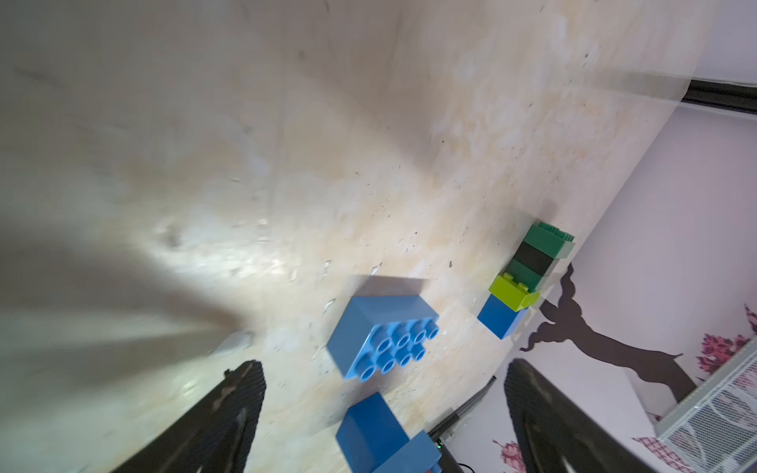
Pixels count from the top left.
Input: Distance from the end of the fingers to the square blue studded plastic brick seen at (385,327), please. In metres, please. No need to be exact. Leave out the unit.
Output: 0.03
